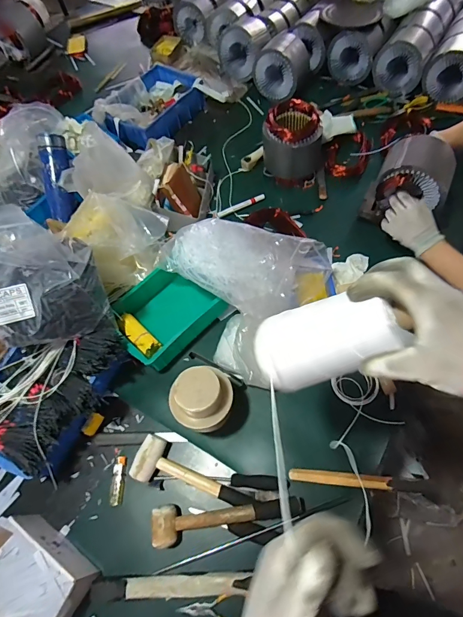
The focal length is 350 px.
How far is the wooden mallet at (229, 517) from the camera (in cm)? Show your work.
Opposite edges: (151, 529), (303, 504)
Real size ≈ 26.9 cm
Size in the image = √((303 - 151)² + (529 - 504)²) = 154 px
Depth = focal length × real size / size in the image = 350 × 26.9 / 154 = 61.1 cm
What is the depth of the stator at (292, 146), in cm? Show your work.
Opposite edges: (292, 98), (292, 184)
Real size ≈ 23.7 cm
Size in the image = 184 - 98 = 86 px
Depth = focal length × real size / size in the image = 350 × 23.7 / 86 = 96.5 cm
